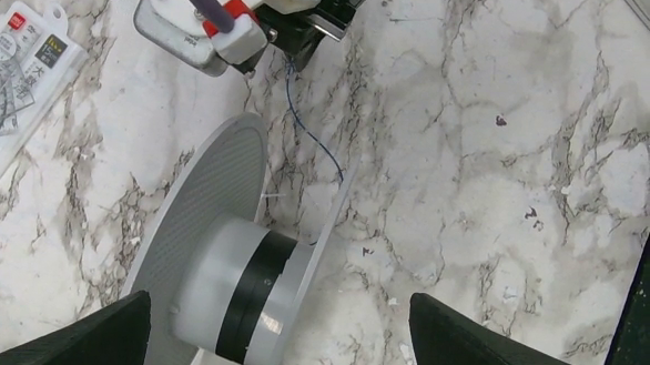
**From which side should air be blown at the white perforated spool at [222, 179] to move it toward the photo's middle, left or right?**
left

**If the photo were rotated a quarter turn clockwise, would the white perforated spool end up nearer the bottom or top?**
top

